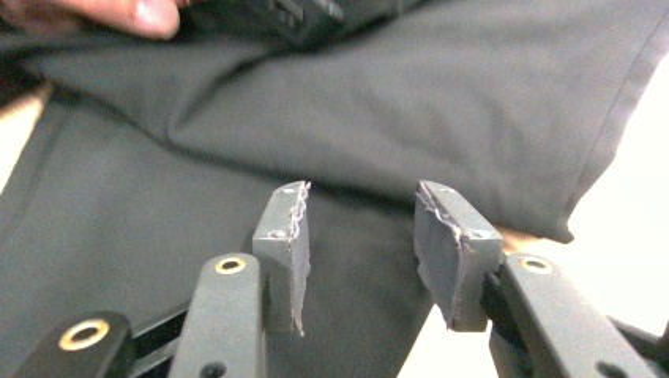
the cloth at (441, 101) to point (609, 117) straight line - 2.8 inches
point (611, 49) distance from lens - 6.7 inches
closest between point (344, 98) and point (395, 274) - point (395, 274)
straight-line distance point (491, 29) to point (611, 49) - 2.3 inches
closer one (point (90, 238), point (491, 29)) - point (90, 238)
